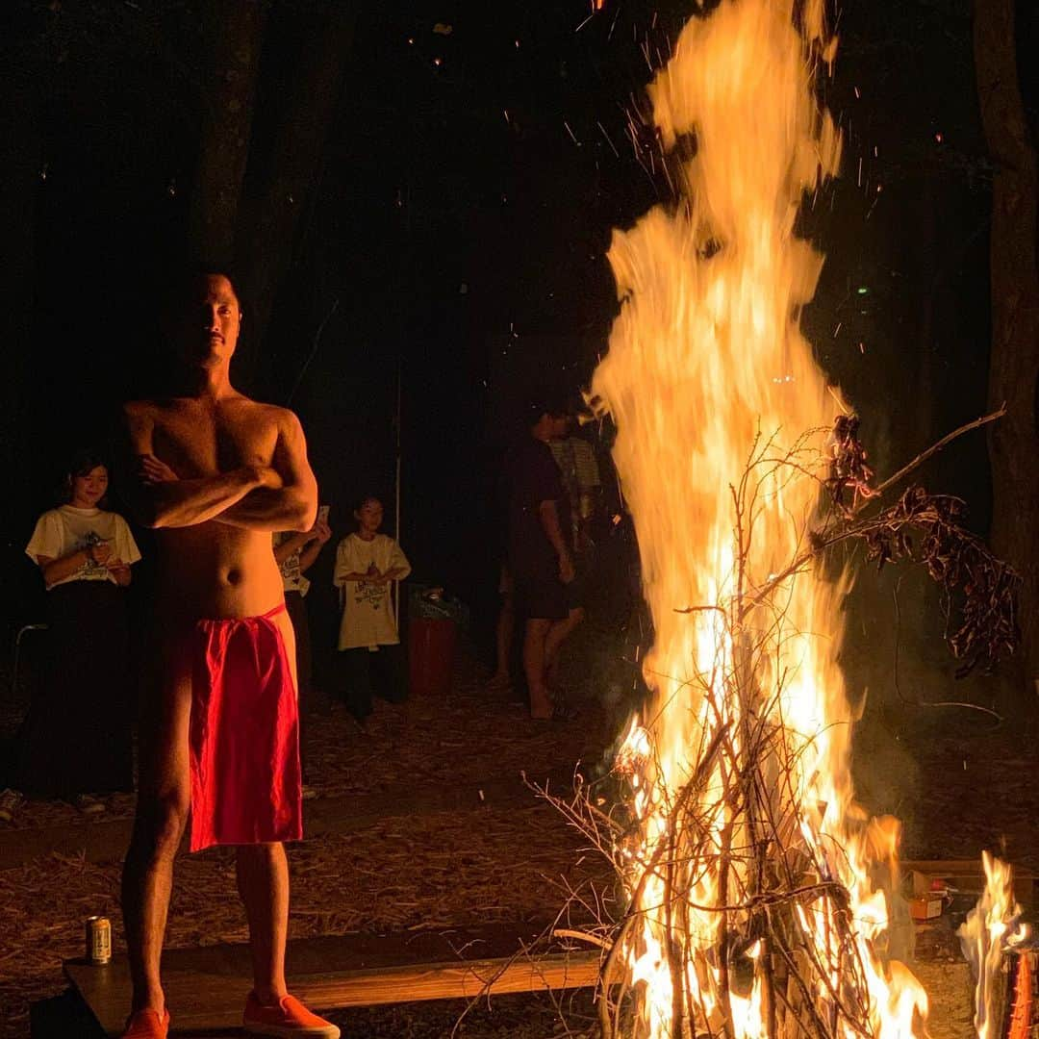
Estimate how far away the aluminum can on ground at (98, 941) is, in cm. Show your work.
Opposite edges: (98, 916), (98, 965)
Actual size ~ 15.8 cm
Size in pixels = 965 - 916 = 49 px
Focal length ~ 1550 px
Depth = focal length * actual size / size in pixels = 1550 * 15.8 / 49 = 499.8 cm
